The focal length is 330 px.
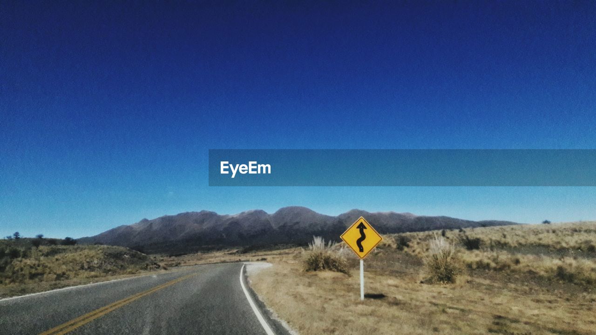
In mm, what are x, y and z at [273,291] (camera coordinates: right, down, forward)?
(-908, 4625, 12367)

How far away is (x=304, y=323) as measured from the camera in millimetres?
7160

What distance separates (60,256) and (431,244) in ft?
107

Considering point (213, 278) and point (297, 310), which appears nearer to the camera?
point (297, 310)

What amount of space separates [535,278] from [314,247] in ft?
33.5

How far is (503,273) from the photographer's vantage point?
16.7m

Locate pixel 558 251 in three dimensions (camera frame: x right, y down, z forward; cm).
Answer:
(1949, 629, 2492)

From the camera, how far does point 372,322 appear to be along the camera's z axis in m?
7.22

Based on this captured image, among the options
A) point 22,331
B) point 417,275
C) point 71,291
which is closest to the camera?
point 22,331

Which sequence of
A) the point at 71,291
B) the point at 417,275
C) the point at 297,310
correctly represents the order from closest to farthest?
1. the point at 297,310
2. the point at 71,291
3. the point at 417,275

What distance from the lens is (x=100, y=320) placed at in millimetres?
7043

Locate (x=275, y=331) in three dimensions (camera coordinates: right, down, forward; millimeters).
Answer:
(-431, 3195, 6484)

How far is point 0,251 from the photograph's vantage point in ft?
94.9

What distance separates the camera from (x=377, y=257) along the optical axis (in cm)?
2878

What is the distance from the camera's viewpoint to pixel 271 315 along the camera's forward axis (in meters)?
8.22

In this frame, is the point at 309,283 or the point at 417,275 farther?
the point at 417,275

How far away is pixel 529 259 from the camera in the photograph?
18.1 m

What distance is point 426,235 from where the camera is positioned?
4753 cm

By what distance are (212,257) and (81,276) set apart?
4713 cm

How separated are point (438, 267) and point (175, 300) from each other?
10.1m

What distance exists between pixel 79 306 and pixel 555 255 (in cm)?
2714

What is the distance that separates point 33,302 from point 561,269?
19883 mm

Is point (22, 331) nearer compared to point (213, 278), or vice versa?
point (22, 331)
